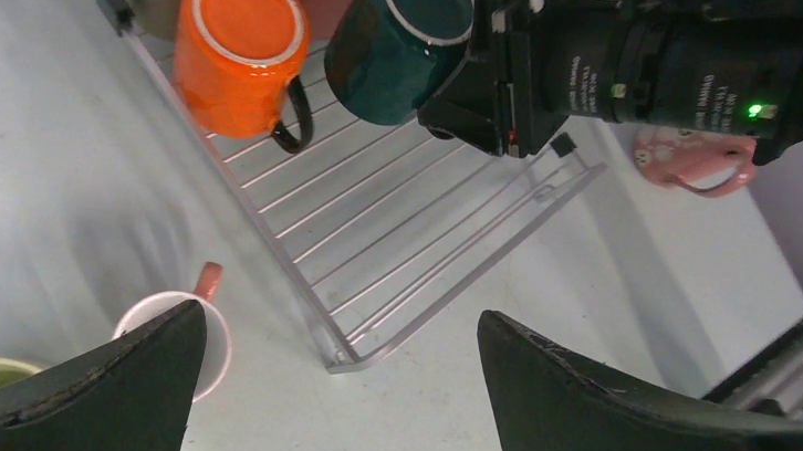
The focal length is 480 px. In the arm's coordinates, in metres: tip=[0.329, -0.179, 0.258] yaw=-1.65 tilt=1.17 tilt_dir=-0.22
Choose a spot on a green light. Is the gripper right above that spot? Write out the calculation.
Green light: at (754, 108)
Spot straight below the gripper: (245, 366)
Gap right in the picture ~ 0.174 m
Gap up in the picture ~ 0.093 m
Picture right, in the arm's axes = (cos(yaw), sin(yaw)) = (cos(-1.65), sin(-1.65)) = (-0.079, -0.997)
Picture up, in the arm's axes = (-sin(yaw), cos(yaw)) = (0.997, -0.079)
Move = gap right * picture right + gap up * picture up = 0.174 * (-0.079, -0.997) + 0.093 * (0.997, -0.079) = (0.079, -0.181) m
New position = tip + move = (0.329, -0.179) + (0.079, -0.181) = (0.408, -0.360) m
Length of the move = sqrt(0.079**2 + (-0.181)**2) = 0.197 m
Lined up (within 0.02 m)? 0.197 >= 0.02, so no
